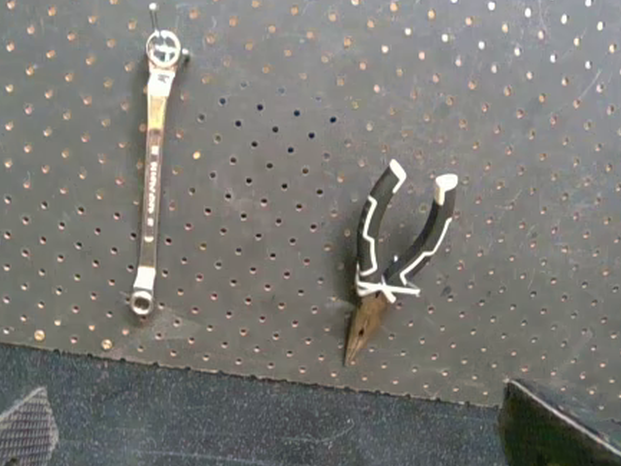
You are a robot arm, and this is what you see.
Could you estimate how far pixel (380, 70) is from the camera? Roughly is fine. 324 millimetres.
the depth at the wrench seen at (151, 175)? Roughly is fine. Close to 306 millimetres.
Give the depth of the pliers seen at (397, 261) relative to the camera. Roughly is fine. Close to 339 millimetres.
